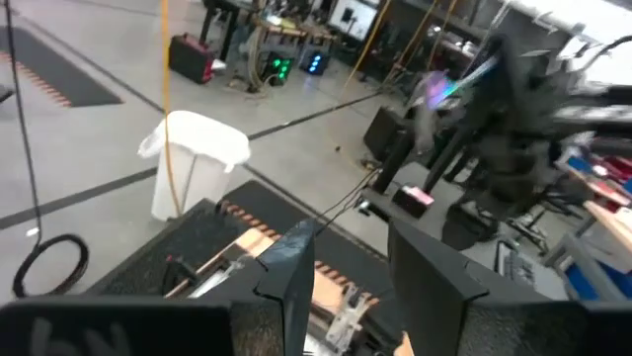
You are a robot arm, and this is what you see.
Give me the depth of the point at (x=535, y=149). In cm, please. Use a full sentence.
The point at (x=535, y=149) is at a depth of 26cm.
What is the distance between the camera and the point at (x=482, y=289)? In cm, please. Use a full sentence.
From where the picture was taken, the point at (x=482, y=289) is about 6cm away.
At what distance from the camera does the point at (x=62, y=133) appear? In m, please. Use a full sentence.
From the viewpoint of this photo, the point at (x=62, y=133) is 2.18m away.
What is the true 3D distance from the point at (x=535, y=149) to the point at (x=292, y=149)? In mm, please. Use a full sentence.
The real-world distance between the point at (x=535, y=149) and the point at (x=292, y=149) is approximately 3274mm.
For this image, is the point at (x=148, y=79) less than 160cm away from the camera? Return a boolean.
false
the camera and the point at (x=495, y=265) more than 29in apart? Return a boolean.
true
